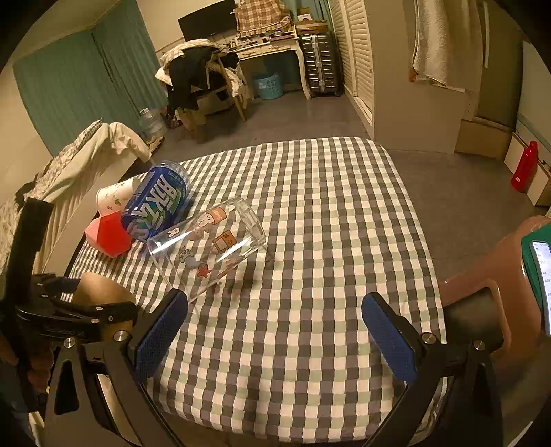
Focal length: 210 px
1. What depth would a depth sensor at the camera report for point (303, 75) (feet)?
5.5 feet.
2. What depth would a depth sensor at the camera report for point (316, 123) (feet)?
4.8 feet.
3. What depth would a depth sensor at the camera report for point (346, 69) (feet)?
4.8 feet.
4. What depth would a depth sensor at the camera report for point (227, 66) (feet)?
4.4 feet.
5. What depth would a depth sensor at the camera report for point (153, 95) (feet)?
7.7 feet.
